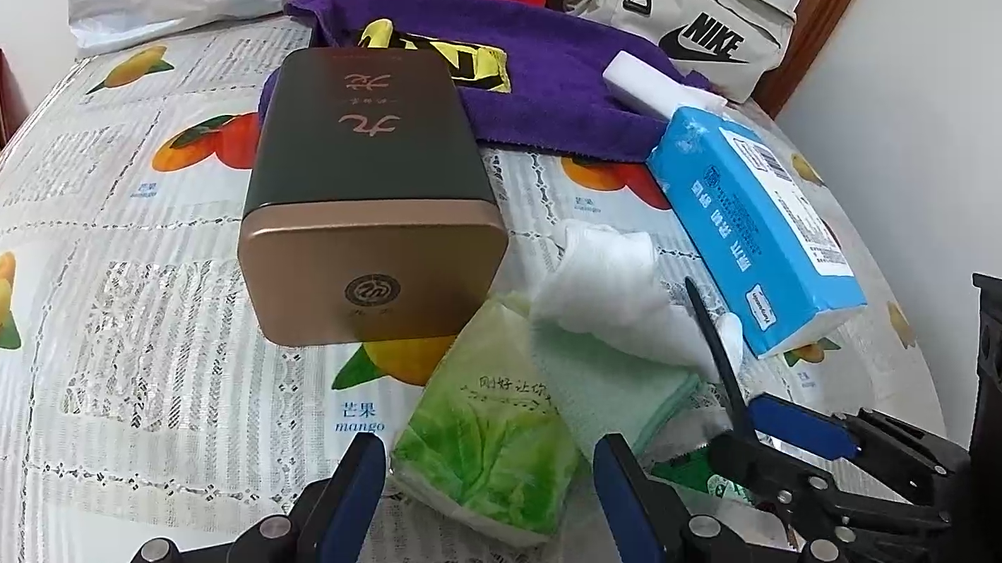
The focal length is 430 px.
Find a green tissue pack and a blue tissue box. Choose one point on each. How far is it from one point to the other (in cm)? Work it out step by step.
Green tissue pack: pixel (486, 447), depth ≈ 12.4 cm
Blue tissue box: pixel (777, 263), depth ≈ 18.6 cm
Offset in the image plane ≈ 16.4 cm
Depth offset = 18.6 - 12.4 = 6.2 cm
Straight-line distance = √(offset in the image plane² + depth offset²) = √(16.4² + 6.2²) = 17.5 cm
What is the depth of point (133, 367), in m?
0.124
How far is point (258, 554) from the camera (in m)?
0.064
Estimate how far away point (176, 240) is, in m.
0.156
